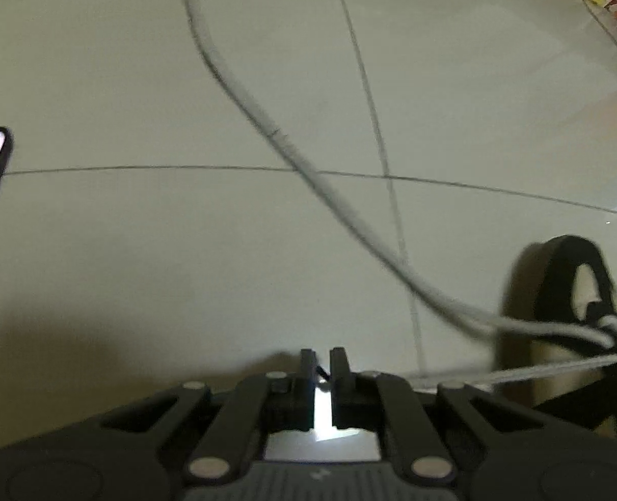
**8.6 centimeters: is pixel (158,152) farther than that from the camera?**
yep

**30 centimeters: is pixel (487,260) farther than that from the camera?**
nope

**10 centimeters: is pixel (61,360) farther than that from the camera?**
yep

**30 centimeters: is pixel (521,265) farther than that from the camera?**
nope

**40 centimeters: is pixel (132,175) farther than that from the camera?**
nope

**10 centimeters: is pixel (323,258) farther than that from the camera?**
yep

